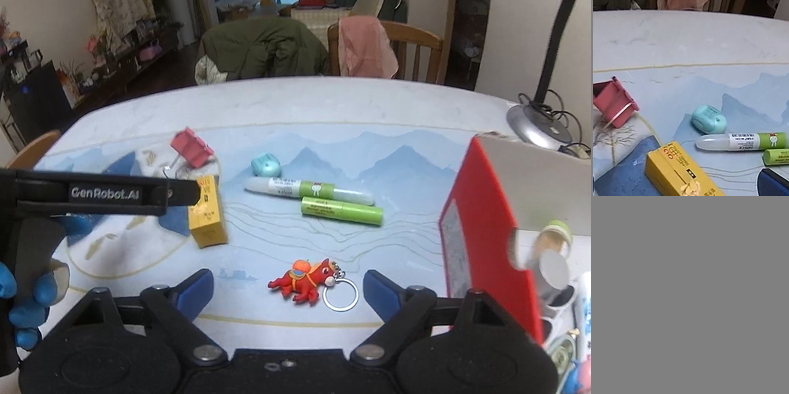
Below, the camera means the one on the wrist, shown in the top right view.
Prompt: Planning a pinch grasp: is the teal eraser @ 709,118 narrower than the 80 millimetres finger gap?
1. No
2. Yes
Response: 2

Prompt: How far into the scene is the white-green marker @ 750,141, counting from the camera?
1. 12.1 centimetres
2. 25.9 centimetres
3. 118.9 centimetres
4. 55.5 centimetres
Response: 2

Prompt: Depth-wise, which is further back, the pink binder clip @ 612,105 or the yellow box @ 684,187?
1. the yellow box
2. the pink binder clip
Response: 2

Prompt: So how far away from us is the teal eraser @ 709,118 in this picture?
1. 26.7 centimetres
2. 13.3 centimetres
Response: 1

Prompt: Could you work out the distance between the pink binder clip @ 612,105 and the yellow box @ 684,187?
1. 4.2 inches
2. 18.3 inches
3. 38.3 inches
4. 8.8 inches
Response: 1

